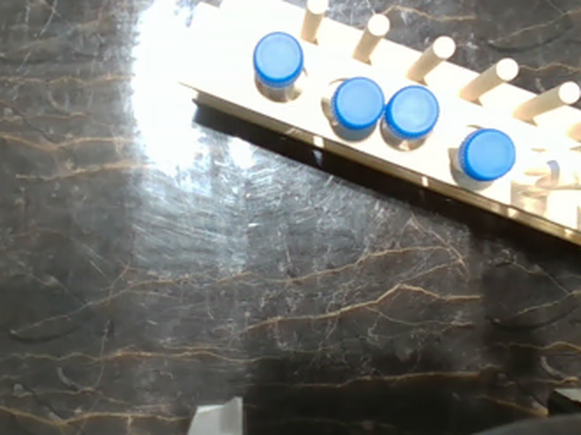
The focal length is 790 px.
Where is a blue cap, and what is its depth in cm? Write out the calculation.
Position in the image: (485, 152)
Opposite edges: (458, 154), (514, 154)
Span in the image = 514 - 458 = 56 px
Real span ≈ 2.2 cm
Depth = focal length × real span / span in the image = 790 × 2.2 / 56 = 31.0 cm
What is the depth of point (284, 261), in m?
0.42
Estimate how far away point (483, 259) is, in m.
0.42
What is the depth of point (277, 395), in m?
0.43
